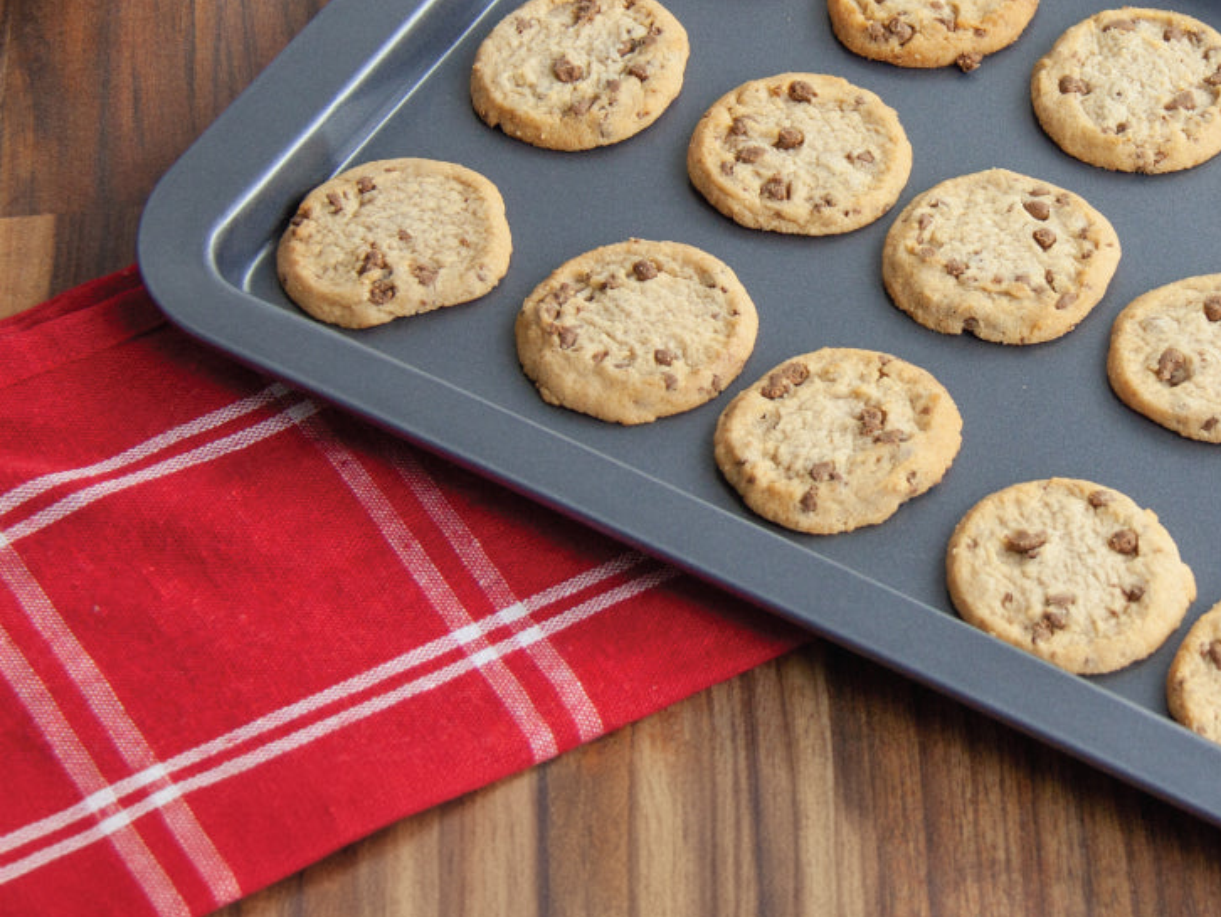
* **the golden brown cookie seen at (836, 439) aperture needed:** 56 millimeters
